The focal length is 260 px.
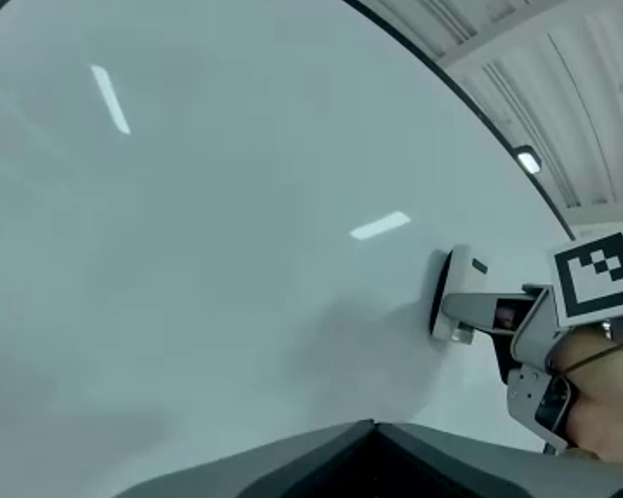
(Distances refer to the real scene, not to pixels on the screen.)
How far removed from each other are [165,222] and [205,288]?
0.220 ft

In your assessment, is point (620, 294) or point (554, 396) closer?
point (620, 294)

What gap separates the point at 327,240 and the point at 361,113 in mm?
162

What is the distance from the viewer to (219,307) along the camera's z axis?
0.783 feet

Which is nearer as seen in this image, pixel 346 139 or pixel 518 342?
pixel 518 342

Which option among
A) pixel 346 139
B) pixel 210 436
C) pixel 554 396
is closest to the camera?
pixel 554 396

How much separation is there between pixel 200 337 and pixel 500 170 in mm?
504

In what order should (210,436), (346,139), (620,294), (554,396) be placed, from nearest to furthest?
(620,294) → (554,396) → (210,436) → (346,139)

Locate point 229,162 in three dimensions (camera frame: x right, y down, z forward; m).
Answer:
(-0.078, -0.081, 0.252)

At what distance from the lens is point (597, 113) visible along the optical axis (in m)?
0.960

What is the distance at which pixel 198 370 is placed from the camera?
0.229 metres

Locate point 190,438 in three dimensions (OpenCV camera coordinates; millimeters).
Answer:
(-128, 175, 217)

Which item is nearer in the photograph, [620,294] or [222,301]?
[620,294]

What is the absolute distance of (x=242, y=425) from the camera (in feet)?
0.758

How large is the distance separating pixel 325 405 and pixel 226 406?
0.102 metres

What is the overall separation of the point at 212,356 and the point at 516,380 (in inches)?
10.51

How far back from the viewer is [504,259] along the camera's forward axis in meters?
0.363

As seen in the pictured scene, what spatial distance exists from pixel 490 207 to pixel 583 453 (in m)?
0.368

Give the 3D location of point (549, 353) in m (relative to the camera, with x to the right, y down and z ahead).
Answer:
(0.159, 0.069, 0.122)

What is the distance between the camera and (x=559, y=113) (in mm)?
1154

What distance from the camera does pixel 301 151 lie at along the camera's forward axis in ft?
0.900

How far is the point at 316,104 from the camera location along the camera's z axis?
0.285m

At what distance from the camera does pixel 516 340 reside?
0.147 metres
